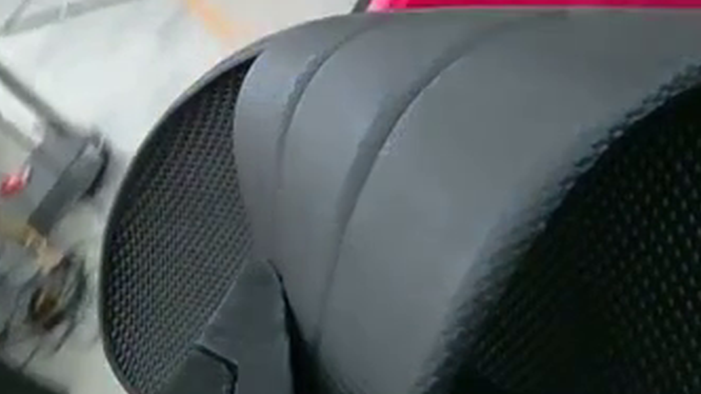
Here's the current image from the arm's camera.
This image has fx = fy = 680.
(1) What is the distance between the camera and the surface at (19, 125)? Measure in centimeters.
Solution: 323.3
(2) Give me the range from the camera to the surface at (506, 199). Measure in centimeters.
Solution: 6.4
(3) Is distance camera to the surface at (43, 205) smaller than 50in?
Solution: No
